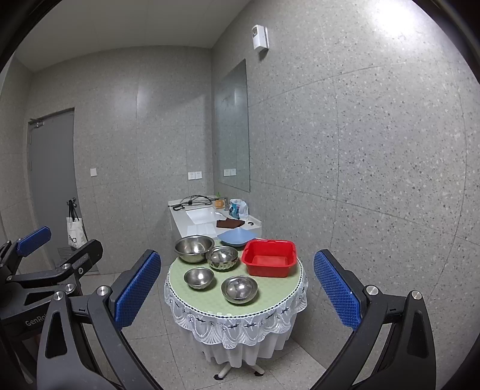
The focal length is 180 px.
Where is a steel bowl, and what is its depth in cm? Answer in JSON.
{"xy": [190, 248], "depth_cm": 88.3}
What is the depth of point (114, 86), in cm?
156.1
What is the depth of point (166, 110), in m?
1.93
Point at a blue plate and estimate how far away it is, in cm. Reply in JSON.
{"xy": [235, 237], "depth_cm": 99.3}
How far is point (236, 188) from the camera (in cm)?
176.9
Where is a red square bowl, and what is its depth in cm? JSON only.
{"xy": [265, 257], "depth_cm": 84.3}
